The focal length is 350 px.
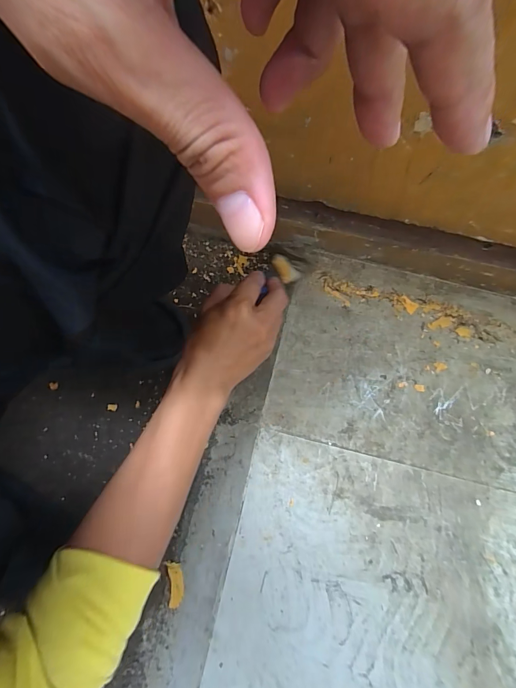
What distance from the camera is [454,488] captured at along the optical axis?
42.1cm

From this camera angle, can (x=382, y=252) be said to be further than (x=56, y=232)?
Yes

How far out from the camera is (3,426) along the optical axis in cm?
47.8

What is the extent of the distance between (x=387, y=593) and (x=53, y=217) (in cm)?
47.8

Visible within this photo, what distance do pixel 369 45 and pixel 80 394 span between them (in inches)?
19.93

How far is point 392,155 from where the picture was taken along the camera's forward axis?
305 millimetres

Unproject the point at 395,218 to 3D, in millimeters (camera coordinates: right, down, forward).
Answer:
(147, -135, 378)

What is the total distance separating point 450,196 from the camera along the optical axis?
0.332 meters

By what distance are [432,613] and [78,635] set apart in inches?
14.46

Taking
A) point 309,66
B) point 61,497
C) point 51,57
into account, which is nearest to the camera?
point 51,57

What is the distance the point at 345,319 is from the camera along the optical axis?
0.467m

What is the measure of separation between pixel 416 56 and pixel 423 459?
1.447ft

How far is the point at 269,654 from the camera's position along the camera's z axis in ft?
1.273

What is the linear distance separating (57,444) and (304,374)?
346 millimetres

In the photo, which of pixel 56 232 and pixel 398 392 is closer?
pixel 56 232

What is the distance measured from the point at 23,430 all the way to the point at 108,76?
1.744ft

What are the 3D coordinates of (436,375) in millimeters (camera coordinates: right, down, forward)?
(227, 40, 450)

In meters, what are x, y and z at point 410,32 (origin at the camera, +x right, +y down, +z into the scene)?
(0.029, -0.060, 0.068)

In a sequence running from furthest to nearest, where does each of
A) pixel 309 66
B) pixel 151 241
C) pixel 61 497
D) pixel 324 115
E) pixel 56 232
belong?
pixel 61 497 > pixel 324 115 > pixel 151 241 > pixel 56 232 > pixel 309 66

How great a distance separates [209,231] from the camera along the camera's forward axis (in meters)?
0.513

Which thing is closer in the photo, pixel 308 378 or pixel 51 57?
pixel 51 57

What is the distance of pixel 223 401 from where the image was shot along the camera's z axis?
1.080 ft

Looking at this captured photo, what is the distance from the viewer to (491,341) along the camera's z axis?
0.456m
